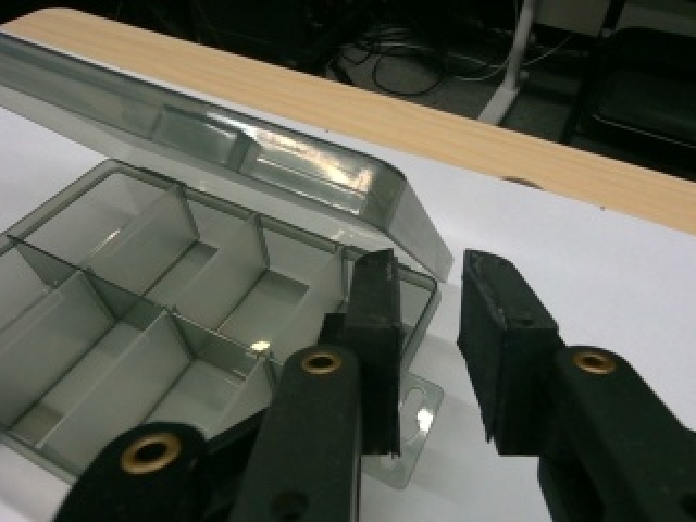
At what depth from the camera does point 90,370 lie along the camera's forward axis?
23.2 cm

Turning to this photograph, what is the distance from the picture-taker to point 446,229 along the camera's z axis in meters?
0.287

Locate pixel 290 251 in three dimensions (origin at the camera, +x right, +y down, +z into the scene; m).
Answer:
(-0.029, -0.005, 0.249)

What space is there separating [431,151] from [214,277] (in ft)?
0.724

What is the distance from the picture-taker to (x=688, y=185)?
1.139 ft

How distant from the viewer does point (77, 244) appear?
265 mm

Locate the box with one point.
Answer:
(146,316)

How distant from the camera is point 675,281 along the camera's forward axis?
255mm

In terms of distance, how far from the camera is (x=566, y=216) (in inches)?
11.41

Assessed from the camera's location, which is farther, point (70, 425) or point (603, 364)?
point (70, 425)

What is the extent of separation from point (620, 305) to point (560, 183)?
13.4 centimetres

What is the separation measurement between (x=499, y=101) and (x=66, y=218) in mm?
1517

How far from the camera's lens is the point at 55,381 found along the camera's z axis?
227 mm

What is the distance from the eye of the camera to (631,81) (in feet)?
2.761

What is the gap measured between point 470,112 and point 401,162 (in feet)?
4.341

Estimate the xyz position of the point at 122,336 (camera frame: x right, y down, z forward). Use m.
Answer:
(-0.110, 0.037, 0.243)

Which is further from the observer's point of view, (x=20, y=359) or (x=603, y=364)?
(x=20, y=359)

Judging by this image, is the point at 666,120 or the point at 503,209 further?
the point at 666,120
